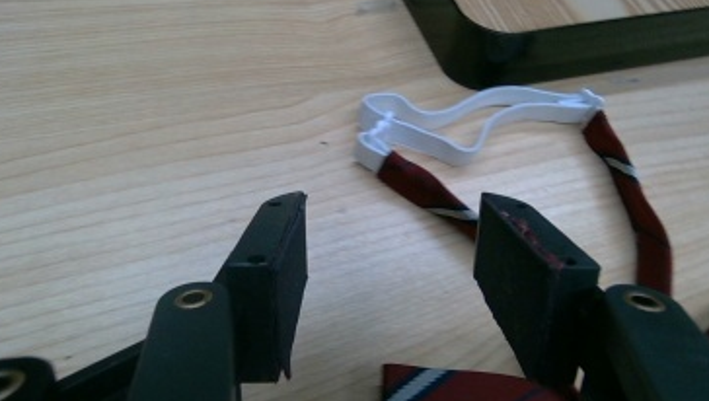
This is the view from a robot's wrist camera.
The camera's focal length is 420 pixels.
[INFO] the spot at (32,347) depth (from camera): 11.9 cm.
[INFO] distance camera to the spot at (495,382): 9.7 cm.
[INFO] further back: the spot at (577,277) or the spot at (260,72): The spot at (260,72).
